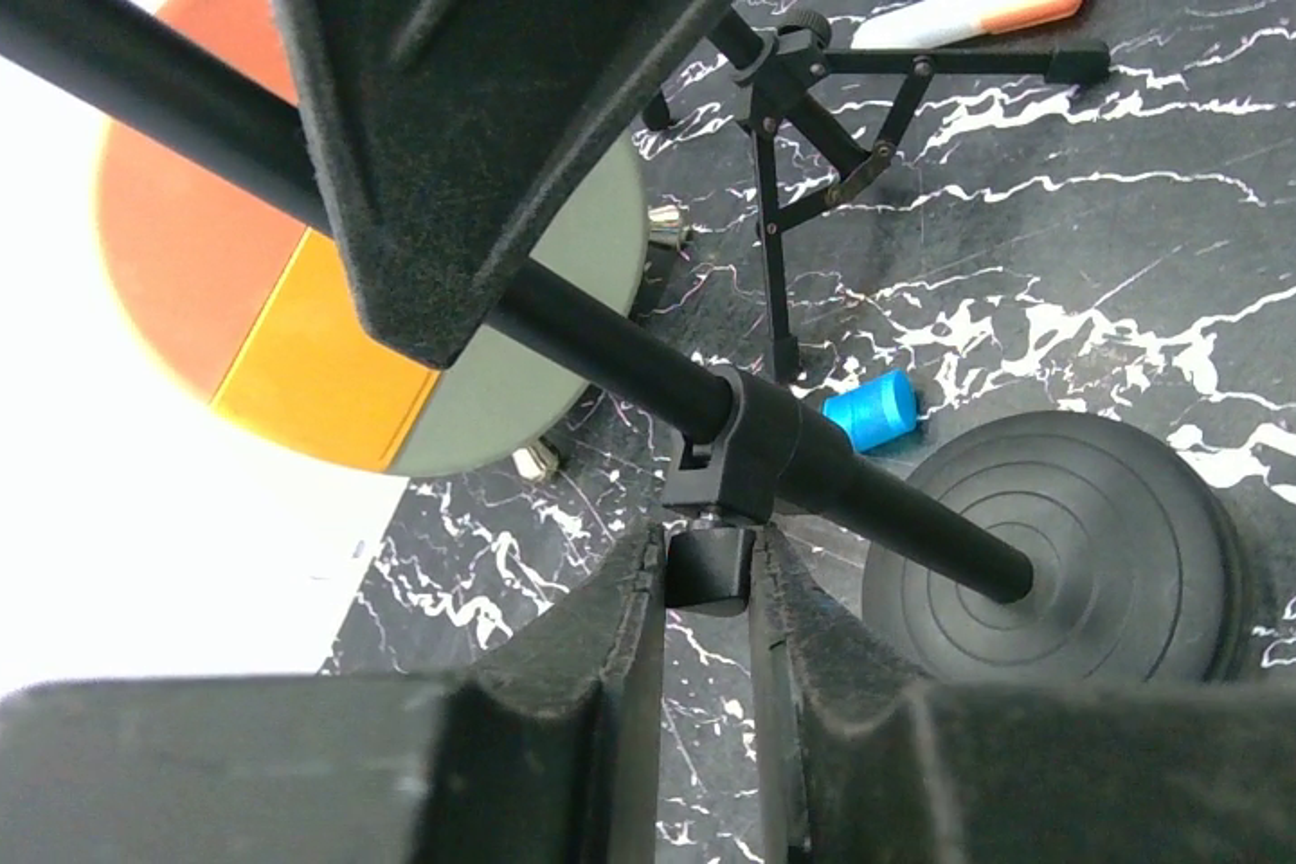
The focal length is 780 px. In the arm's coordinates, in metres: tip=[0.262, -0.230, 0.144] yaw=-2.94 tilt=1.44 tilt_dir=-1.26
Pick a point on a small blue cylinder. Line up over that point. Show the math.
Small blue cylinder: pixel (872, 409)
Going straight down, the gripper lands at: (982, 652)
Gap right in the picture ≈ -0.026 m
Gap up in the picture ≈ 0.095 m
Picture right, in the arm's axes = (cos(yaw), sin(yaw)) = (cos(-2.94), sin(-2.94)) = (-0.980, -0.200)
Picture up, in the arm's axes = (-sin(yaw), cos(yaw)) = (0.200, -0.980)
Move = gap right · picture right + gap up · picture up = -0.026 · (-0.980, -0.200) + 0.095 · (0.200, -0.980) = (0.044, -0.088) m
Target = tip + move = (0.262, -0.230) + (0.044, -0.088) = (0.306, -0.318) m
Distance to move = √(0.044² + (-0.088)²) = 0.098 m
Lined up before moving (within 0.02 m)? 0.098 ≥ 0.02, so no
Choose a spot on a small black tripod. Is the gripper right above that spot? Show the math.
Small black tripod: pixel (782, 58)
Going straight down, the gripper lands at: (982, 652)
Gap right in the picture ≈ -0.008 m
Gap up in the picture ≈ 0.209 m
Picture right, in the arm's axes = (cos(yaw), sin(yaw)) = (cos(-2.94), sin(-2.94)) = (-0.980, -0.200)
Picture up, in the arm's axes = (-sin(yaw), cos(yaw)) = (0.200, -0.980)
Move = gap right · picture right + gap up · picture up = -0.008 · (-0.980, -0.200) + 0.209 · (0.200, -0.980) = (0.050, -0.203) m
Target = tip + move = (0.262, -0.230) + (0.050, -0.203) = (0.312, -0.433) m
Distance to move = √(0.050² + (-0.203)²) = 0.209 m
Lined up (within 0.02 m)? 0.209 ≥ 0.02, so no
